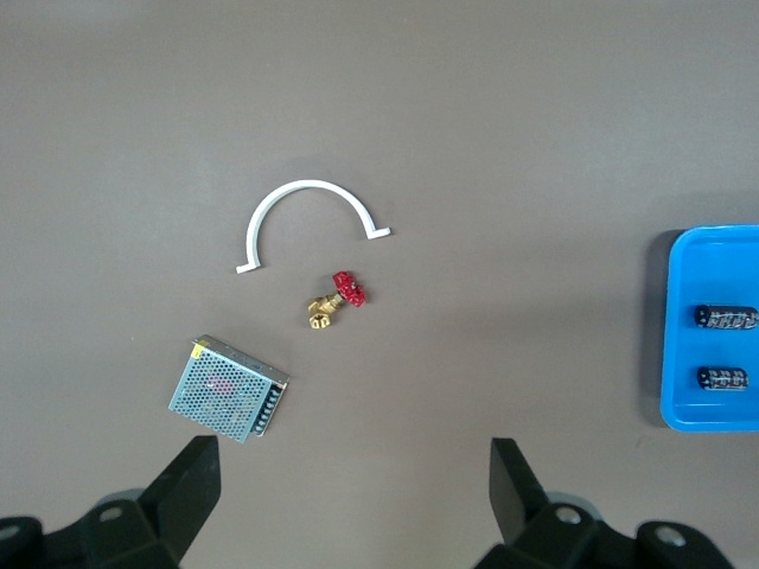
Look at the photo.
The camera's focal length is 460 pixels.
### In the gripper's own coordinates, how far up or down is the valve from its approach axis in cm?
up: 0.3 cm

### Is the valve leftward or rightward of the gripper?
left

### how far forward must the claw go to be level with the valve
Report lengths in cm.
41.6 cm

